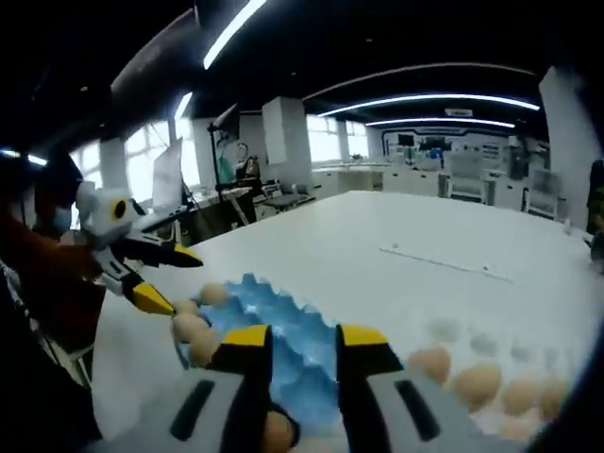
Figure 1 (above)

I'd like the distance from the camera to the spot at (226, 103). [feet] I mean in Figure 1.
roughly 11.9 feet

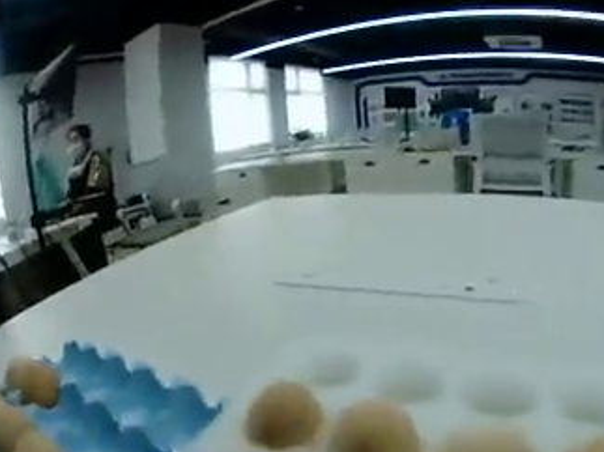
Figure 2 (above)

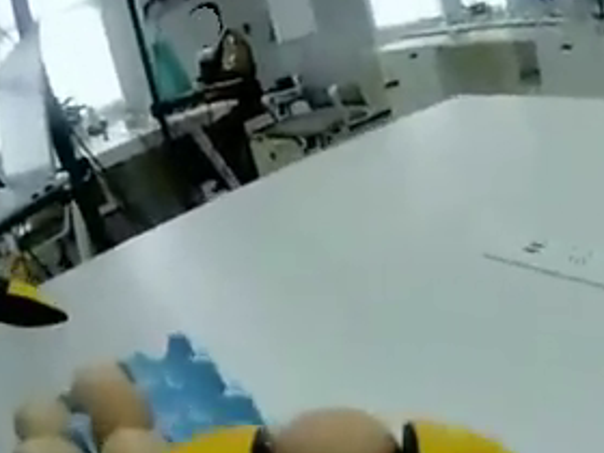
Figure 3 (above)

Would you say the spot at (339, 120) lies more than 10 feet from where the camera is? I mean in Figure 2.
yes

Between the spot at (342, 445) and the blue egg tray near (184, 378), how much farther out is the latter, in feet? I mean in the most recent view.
roughly 0.6 feet

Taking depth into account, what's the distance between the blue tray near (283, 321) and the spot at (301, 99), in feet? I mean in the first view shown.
roughly 16.6 feet

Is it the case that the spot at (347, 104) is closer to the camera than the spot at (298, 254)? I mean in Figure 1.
no

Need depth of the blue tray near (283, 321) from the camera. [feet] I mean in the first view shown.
roughly 0.7 feet

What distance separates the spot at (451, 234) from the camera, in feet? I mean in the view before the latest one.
roughly 2.0 feet

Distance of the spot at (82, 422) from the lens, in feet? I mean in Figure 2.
roughly 0.7 feet

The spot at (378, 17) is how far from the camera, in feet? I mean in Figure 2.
roughly 15.3 feet

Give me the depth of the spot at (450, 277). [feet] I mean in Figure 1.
roughly 0.8 feet

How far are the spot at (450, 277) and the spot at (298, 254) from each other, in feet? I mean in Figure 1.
roughly 1.0 feet

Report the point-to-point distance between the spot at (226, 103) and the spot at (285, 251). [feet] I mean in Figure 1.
roughly 15.7 feet

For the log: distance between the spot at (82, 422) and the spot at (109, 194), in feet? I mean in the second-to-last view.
roughly 8.5 feet

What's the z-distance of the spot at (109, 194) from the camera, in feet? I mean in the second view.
roughly 8.2 feet

